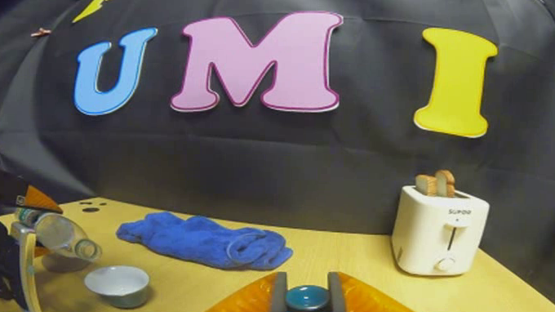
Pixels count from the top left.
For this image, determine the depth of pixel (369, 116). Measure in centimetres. 45.1 cm.
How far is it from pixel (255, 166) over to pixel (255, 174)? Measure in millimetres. 20 mm.
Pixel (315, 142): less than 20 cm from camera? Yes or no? No.
